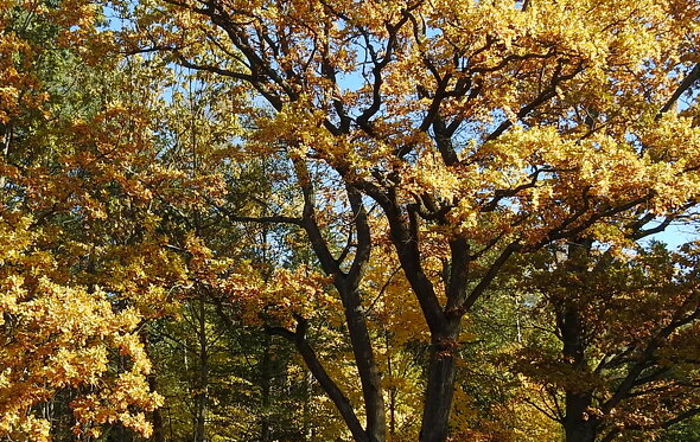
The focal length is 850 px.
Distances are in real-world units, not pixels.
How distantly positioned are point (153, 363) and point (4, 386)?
11.2 metres

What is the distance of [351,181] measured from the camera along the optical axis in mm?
13481

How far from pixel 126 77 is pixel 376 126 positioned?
6537 millimetres

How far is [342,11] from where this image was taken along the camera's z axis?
13.5 m

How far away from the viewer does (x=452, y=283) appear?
1575 cm

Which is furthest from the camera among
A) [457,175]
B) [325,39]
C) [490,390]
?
[490,390]

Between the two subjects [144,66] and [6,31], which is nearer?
[6,31]

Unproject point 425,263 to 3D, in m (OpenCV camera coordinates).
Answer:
(1.41, 0.82, 16.72)

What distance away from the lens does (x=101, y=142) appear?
46.9 feet

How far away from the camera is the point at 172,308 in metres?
13.2

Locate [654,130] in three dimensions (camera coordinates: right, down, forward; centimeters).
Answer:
(416, -124, 1240)

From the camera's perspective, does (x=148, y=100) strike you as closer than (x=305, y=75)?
No

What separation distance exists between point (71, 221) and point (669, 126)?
11883 mm

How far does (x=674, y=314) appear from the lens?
57.5ft

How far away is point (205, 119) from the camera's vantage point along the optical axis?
19.2 meters

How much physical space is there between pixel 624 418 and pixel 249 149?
11173 mm

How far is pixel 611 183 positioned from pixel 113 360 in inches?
469

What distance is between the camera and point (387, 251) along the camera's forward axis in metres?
19.1

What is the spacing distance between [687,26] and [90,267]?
12.5 metres

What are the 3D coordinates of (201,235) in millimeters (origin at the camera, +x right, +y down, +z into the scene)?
(-3274, 311, 18447)

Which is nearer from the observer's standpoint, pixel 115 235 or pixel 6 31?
pixel 6 31

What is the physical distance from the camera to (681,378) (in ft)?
64.2

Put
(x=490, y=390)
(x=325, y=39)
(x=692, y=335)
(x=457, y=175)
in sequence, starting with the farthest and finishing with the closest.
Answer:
(x=490, y=390) → (x=692, y=335) → (x=325, y=39) → (x=457, y=175)
